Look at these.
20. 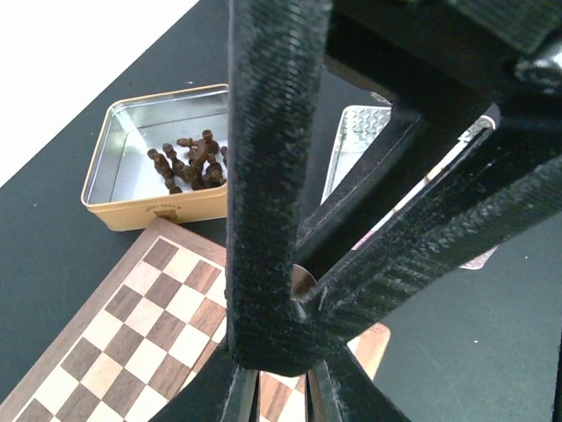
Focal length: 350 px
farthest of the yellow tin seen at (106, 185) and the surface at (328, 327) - the yellow tin seen at (106, 185)
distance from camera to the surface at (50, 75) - 22 in
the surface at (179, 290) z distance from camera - 14 in
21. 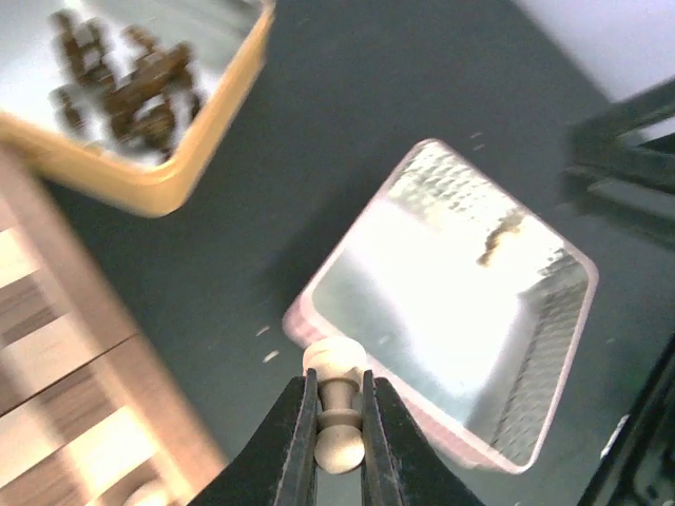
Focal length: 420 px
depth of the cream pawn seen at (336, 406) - 3 in
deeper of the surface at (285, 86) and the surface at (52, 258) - the surface at (285, 86)
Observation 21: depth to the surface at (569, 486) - 12 in
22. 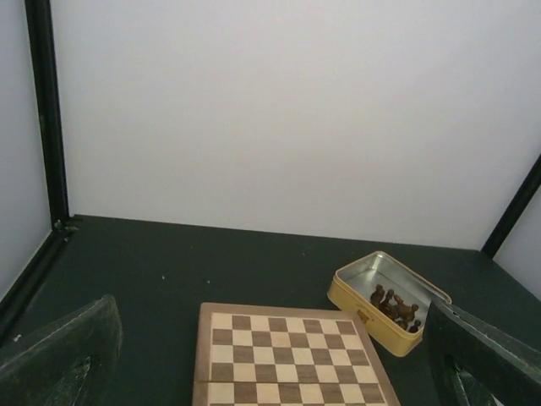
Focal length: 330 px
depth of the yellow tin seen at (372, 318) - 23 in
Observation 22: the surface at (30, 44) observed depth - 22 in
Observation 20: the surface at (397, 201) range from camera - 3 in
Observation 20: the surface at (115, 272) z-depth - 15 in
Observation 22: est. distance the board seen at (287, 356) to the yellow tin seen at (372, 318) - 7 in
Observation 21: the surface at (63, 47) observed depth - 11 in
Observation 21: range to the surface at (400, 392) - 9 in
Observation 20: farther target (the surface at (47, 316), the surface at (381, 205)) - the surface at (47, 316)
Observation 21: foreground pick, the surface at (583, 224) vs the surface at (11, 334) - the surface at (11, 334)
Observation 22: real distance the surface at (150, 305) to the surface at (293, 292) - 11 in
